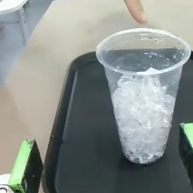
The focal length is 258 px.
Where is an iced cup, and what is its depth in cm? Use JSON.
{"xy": [144, 93], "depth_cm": 23.9}
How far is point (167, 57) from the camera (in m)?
0.282
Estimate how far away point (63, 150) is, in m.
0.336
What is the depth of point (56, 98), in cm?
43.2
